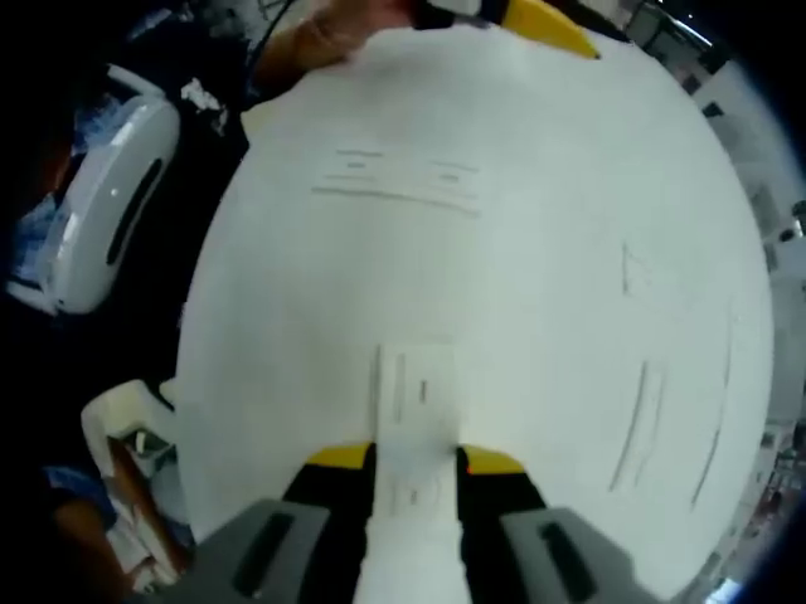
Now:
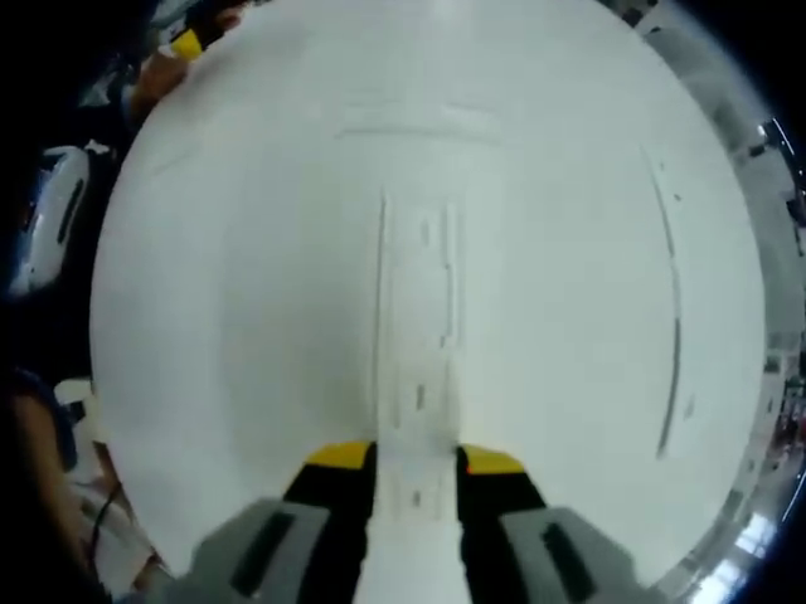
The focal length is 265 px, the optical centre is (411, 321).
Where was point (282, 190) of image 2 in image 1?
[598, 344]
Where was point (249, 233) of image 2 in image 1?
[573, 380]
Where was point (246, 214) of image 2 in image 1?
[570, 358]
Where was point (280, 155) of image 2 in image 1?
[593, 300]
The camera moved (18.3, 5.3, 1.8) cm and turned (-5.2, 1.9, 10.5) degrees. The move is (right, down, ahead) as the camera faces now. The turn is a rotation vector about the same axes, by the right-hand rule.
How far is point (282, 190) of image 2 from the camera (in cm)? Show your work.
Match in image 1: (598, 344)
Lens distortion: too large to triangulate
Depth by eye ≈ 12.1 cm
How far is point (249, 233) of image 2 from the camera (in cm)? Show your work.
Match in image 1: (573, 380)
Lens distortion: too large to triangulate
Depth by eye ≈ 12.0 cm
